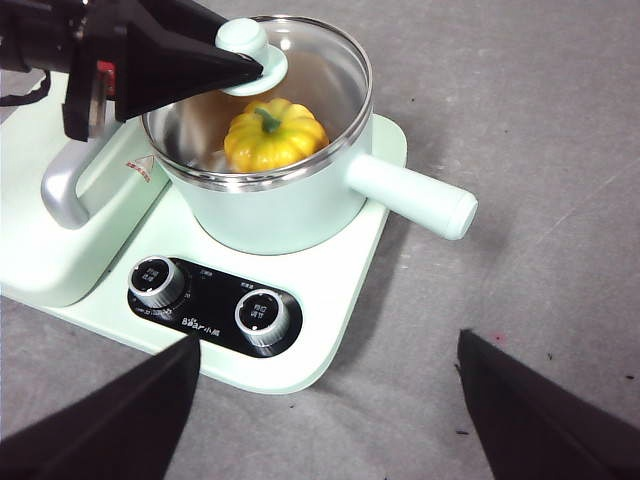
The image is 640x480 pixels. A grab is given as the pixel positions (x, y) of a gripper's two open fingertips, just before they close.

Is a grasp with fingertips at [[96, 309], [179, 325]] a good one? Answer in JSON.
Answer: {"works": false, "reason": "slips"}

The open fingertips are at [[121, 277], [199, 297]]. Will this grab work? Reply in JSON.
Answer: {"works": true}

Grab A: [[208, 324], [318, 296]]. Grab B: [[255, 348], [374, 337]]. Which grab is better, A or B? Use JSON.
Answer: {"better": "A", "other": "finger_hits_object"}

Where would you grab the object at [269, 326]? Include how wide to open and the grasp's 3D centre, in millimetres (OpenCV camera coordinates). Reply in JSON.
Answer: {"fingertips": [[222, 297], [311, 345]], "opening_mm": 74, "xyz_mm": [-42, 56, 305]}

